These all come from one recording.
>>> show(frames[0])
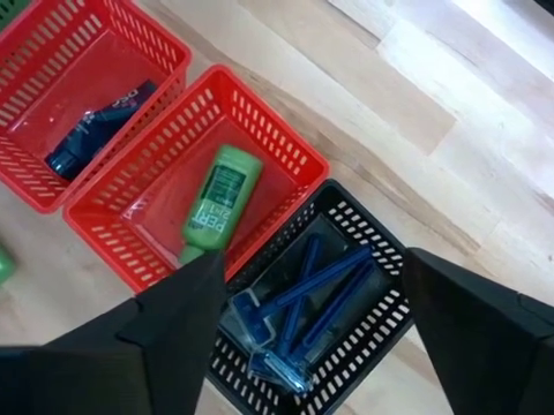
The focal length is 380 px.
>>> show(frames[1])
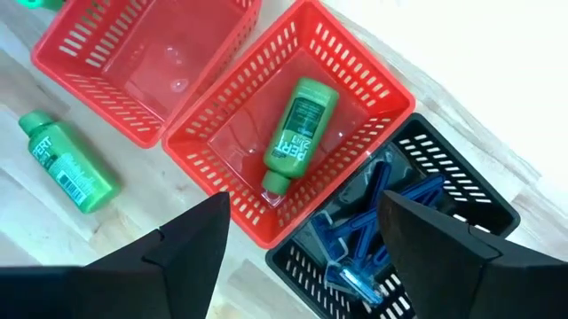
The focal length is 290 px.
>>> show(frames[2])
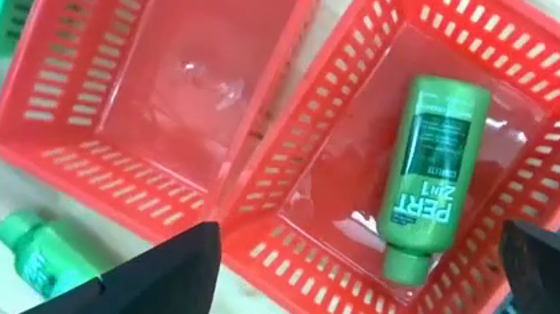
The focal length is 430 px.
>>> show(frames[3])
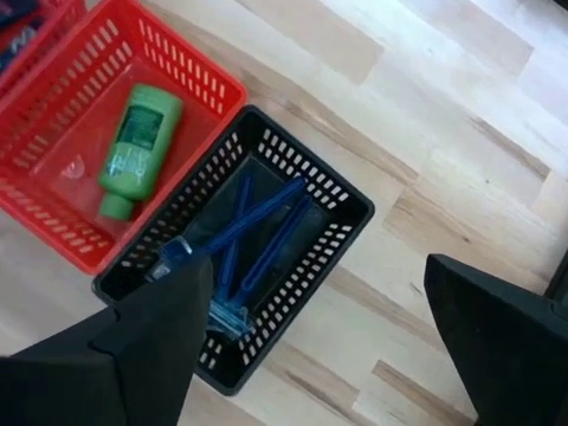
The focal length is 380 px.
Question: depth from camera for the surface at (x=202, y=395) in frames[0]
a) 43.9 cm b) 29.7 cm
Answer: b) 29.7 cm

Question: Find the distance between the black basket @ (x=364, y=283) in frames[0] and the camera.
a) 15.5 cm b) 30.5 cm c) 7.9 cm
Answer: b) 30.5 cm

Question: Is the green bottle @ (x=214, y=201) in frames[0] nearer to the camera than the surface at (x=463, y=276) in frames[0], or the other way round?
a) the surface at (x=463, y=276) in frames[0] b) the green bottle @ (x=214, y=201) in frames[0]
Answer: a) the surface at (x=463, y=276) in frames[0]

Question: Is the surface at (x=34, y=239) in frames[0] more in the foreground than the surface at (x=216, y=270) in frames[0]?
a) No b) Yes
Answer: a) No

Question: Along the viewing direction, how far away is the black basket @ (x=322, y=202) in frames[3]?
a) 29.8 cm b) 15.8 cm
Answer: a) 29.8 cm

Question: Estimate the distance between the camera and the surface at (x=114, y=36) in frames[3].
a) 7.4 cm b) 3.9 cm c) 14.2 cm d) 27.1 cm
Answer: d) 27.1 cm

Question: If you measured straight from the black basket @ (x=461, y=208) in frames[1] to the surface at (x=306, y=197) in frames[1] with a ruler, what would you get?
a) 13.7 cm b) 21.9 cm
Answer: a) 13.7 cm

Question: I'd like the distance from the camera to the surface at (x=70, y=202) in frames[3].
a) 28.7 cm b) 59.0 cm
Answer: a) 28.7 cm

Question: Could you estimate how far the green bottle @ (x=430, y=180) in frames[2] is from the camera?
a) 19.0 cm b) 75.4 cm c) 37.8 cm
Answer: a) 19.0 cm

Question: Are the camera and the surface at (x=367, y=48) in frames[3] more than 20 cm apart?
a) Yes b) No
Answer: a) Yes

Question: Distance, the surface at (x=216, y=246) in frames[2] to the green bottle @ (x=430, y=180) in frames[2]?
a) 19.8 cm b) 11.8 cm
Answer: b) 11.8 cm

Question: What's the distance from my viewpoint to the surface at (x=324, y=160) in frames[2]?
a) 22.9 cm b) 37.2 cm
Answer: a) 22.9 cm

